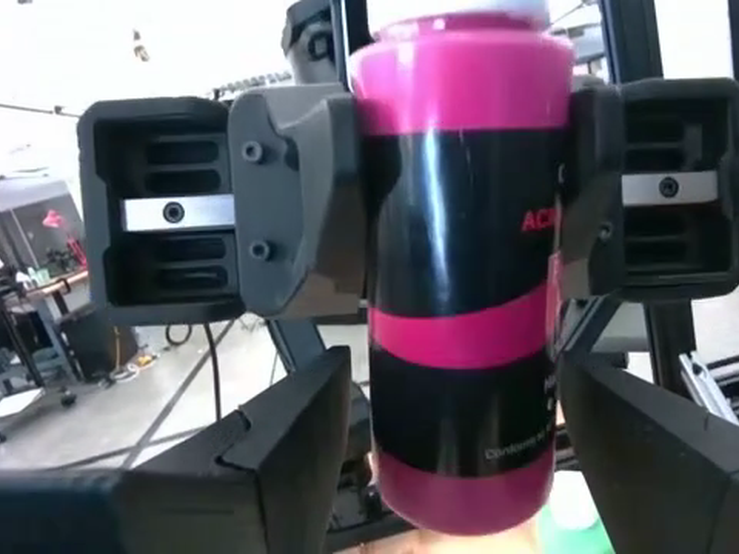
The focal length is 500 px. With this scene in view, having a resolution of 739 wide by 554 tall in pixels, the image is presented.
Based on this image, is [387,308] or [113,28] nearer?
[387,308]

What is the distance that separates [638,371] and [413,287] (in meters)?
0.674

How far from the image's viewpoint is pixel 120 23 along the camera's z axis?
15.599 ft

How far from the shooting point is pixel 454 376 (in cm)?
6.9

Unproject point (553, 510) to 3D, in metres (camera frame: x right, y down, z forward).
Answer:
(0.109, 0.139, 0.285)

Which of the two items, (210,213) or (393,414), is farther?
(210,213)

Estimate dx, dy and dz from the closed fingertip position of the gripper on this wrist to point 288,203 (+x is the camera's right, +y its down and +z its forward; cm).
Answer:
(-3.9, -3.8, 1.9)

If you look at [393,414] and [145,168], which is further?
[145,168]

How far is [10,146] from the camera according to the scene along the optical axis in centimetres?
445.2

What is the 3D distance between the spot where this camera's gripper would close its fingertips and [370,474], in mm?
452

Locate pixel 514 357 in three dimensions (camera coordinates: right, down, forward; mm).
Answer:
(21, 11, 69)

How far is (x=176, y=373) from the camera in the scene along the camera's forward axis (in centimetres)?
377.3

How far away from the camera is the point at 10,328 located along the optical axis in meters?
3.880

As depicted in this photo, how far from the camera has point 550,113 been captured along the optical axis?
0.209ft

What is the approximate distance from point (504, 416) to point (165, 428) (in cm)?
324.3

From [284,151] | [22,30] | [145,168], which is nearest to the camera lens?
[284,151]

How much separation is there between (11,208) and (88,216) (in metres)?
5.077

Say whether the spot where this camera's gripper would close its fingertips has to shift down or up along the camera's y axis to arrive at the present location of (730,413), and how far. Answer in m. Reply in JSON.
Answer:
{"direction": "down", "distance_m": 0.106}

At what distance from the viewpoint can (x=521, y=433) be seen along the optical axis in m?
0.072

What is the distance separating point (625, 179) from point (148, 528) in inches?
5.61

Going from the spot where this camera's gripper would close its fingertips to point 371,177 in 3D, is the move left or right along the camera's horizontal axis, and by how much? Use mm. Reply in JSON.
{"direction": "left", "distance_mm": 19}

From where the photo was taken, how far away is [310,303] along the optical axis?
0.112 m

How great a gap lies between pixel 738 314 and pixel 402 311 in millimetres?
2938

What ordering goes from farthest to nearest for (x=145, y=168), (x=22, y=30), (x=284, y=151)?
(x=22, y=30) → (x=145, y=168) → (x=284, y=151)

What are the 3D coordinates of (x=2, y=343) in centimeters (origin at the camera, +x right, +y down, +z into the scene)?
(-272.2, 50.1, 391.4)

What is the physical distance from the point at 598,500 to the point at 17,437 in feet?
13.680

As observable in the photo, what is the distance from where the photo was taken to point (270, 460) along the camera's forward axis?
0.064 metres
